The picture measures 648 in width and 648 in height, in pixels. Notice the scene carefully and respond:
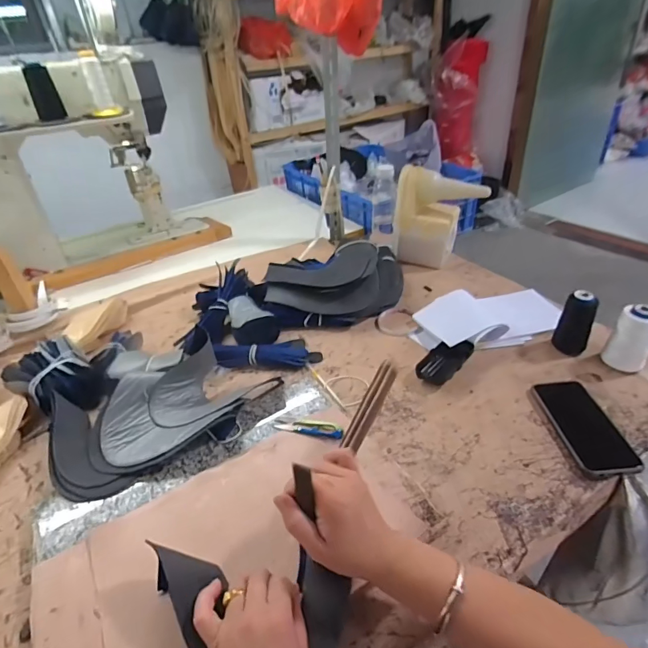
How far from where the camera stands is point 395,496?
47.7 cm

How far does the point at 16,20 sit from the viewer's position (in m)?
1.711

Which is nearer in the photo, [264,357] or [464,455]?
[464,455]

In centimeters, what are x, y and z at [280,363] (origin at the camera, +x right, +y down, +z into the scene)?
(-7.3, 6.6, 69.7)

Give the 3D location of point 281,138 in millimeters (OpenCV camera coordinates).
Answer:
(-230, -1000, 2220)

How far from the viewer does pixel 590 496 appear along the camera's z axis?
0.485m

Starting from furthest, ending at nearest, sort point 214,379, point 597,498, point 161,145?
1. point 161,145
2. point 214,379
3. point 597,498

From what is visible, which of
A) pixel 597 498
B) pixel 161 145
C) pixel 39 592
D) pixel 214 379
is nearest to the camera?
pixel 39 592

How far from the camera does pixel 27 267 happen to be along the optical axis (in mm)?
930

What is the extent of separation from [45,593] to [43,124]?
2.762 feet

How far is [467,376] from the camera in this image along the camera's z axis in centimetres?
66.0

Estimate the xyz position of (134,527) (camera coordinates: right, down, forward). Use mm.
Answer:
(-213, 228, 461)

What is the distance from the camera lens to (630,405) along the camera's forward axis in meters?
0.593

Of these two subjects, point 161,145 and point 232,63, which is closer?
point 232,63

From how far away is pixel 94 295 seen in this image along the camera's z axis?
92.0 centimetres

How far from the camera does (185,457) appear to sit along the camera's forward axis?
0.543m

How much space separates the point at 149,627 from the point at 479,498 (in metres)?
0.372

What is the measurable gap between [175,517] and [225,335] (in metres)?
0.367

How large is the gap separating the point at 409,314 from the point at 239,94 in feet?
5.683

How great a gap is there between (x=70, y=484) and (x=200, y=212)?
0.962 metres

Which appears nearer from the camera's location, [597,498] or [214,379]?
[597,498]

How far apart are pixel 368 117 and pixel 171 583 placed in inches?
109.69

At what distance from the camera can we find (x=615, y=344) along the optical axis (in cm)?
63.8
